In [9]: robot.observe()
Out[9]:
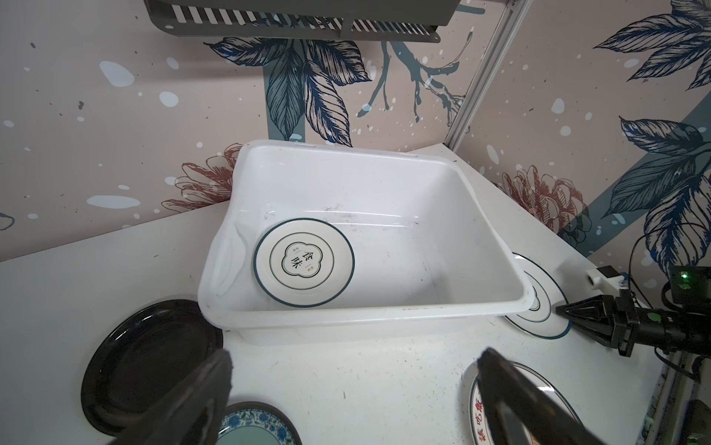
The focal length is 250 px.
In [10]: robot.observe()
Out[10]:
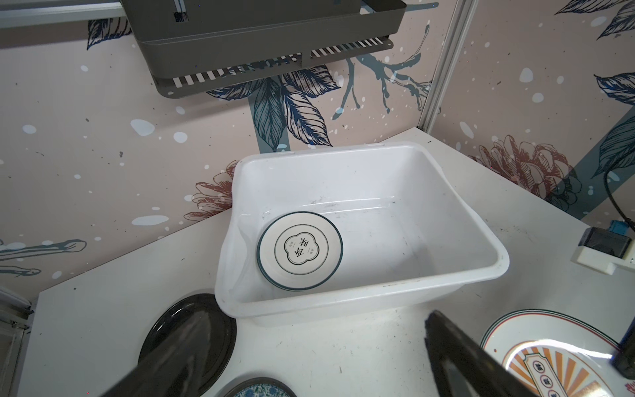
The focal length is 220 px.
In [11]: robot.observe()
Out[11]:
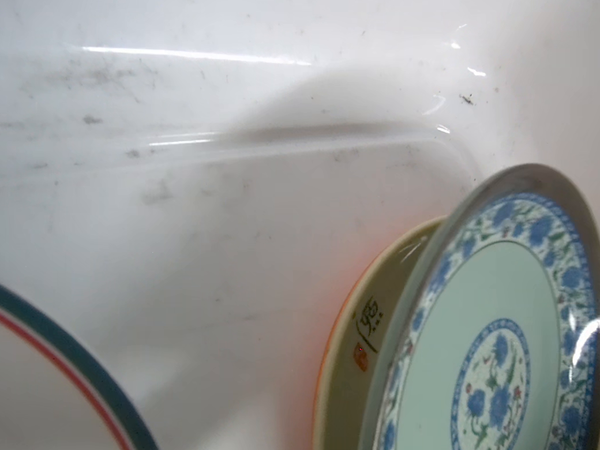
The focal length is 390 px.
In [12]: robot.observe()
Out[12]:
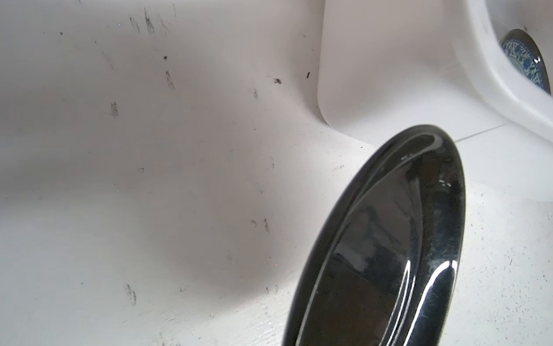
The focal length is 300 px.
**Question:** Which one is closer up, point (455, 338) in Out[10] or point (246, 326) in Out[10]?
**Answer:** Point (455, 338) in Out[10].

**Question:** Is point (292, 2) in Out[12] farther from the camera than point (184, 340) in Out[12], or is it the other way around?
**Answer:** Point (292, 2) in Out[12].

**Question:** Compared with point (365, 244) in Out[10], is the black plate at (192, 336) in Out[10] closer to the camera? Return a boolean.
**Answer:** True

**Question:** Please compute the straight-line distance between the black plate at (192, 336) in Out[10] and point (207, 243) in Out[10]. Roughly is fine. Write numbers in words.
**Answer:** Forty-eight centimetres.

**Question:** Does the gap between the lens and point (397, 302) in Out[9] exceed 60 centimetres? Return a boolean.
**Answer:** False

